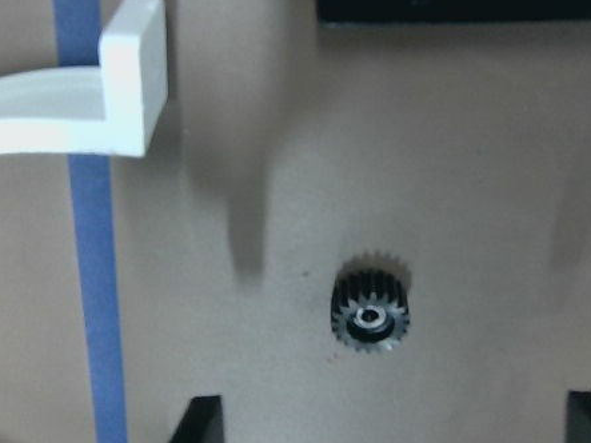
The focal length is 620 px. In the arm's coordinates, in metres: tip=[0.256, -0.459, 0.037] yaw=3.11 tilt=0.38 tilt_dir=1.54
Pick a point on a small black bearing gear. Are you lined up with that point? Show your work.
Small black bearing gear: pixel (368, 300)
Going straight down, the gripper lands at: (383, 328)
Offset right in the image ≈ -0.005 m
Offset up in the image ≈ 0.011 m
Image right, in the arm's axes = (cos(yaw), sin(yaw)) = (cos(3.11), sin(3.11)) = (-1.000, 0.032)
Image up, in the arm's axes = (-sin(yaw), cos(yaw)) = (-0.032, -1.000)
Move = offset right * image right + offset up * image up = -0.005 * (-1.000, 0.032) + 0.011 * (-0.032, -1.000) = (0.005, -0.011) m
Goal = tip + move = (0.256, -0.459) + (0.005, -0.011) = (0.261, -0.470) m
Length of the move = sqrt(0.005^2 + (-0.011)^2) = 0.012 m
Lined up (within 0.02 m)? 0.012 < 0.02, so yes
